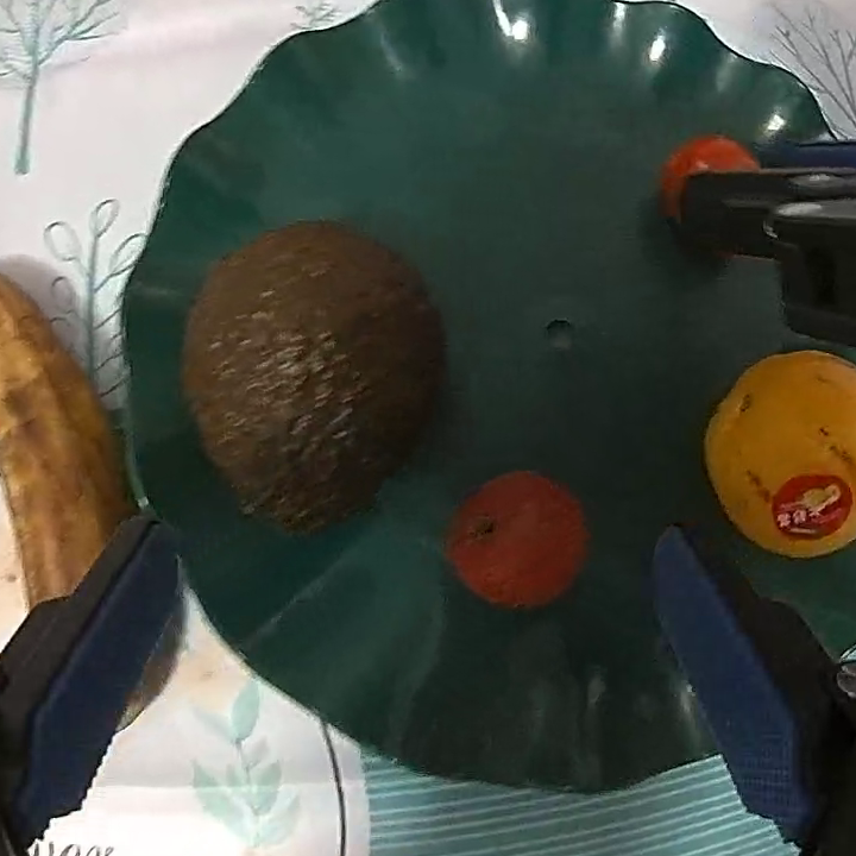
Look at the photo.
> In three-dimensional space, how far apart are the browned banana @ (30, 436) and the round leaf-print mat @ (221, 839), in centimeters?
approx. 12.3 cm
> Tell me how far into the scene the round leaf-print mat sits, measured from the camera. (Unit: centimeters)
approx. 16.5 cm
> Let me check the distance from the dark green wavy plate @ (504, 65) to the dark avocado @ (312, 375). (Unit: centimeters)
approx. 13.1 cm
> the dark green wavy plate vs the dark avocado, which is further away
the dark green wavy plate
